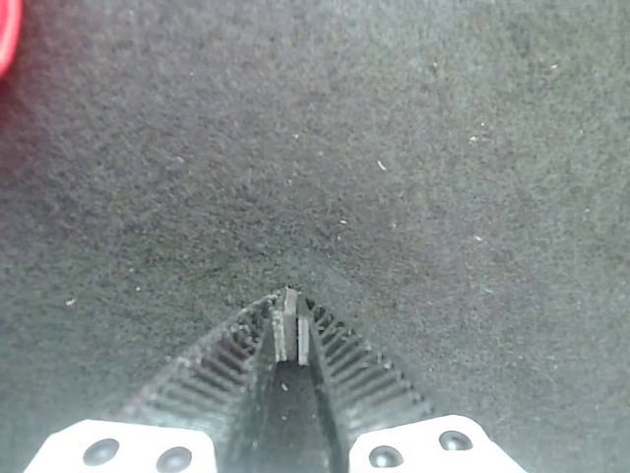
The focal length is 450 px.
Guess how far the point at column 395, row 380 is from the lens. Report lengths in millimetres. About 104 millimetres.
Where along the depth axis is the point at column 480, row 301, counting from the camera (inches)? About 5.0 inches.
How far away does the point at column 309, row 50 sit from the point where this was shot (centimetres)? I'd say 13.2 centimetres.
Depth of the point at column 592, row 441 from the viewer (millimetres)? I'd say 129 millimetres.
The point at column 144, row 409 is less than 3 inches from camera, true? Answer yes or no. No
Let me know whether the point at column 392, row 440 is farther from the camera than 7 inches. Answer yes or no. No
